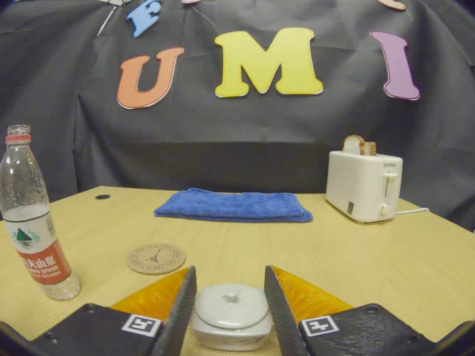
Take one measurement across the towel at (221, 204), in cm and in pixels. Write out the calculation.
Real size ≈ 35.9 cm
Edge pixels: (165, 202), (305, 209)
Size in the image = √((305 − 165)² + (209 − 202)²) = 140 px
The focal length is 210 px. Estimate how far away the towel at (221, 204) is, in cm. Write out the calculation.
Depth = focal length × real size ÷ size in the image = 210 × 35.9 ÷ 140 = 53.9 cm
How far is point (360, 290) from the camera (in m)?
0.190
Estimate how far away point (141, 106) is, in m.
0.706
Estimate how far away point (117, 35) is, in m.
0.692
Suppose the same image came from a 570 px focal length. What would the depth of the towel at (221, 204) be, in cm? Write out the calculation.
Depth = focal length × real size ÷ size in the image = 570 × 35.9 ÷ 140 = 146.2 cm
